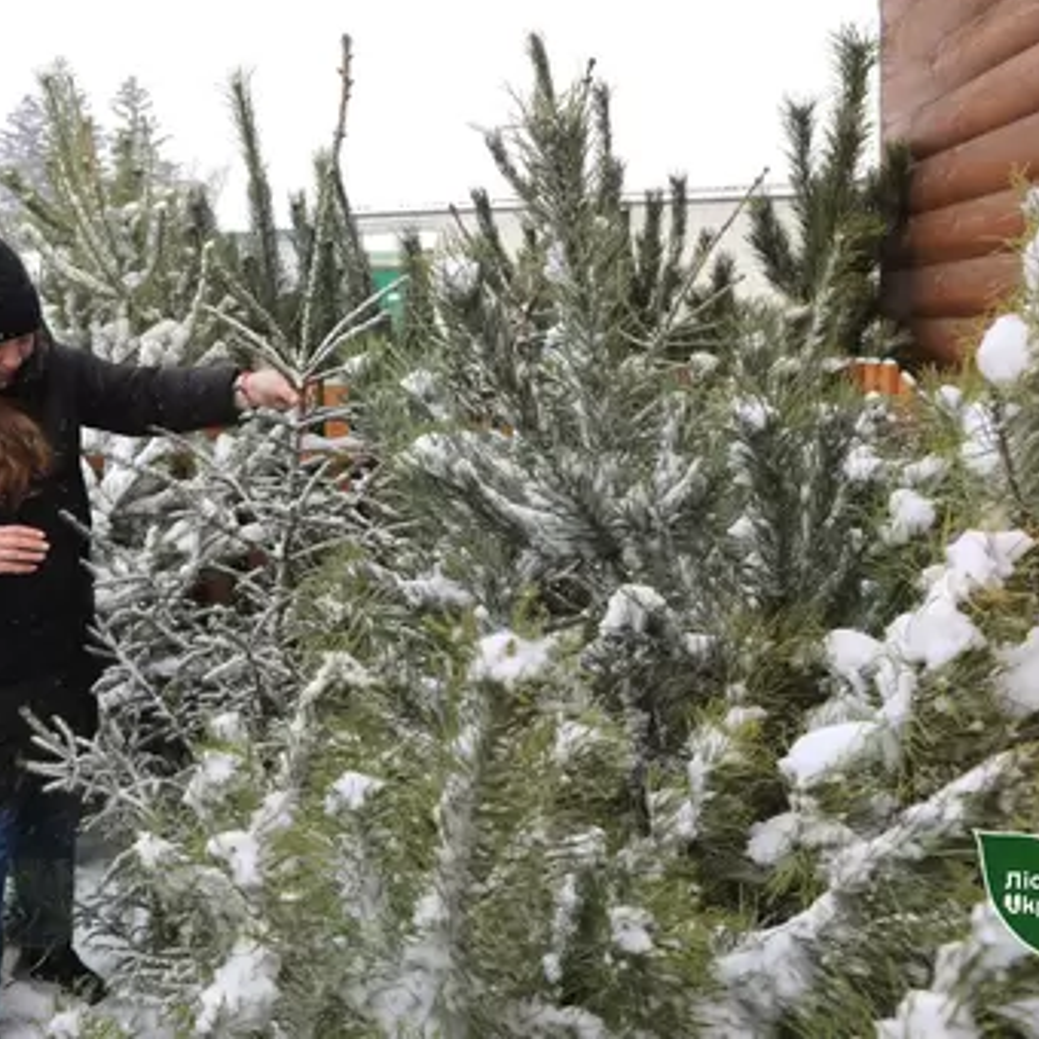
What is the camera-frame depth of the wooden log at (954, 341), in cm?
478.9
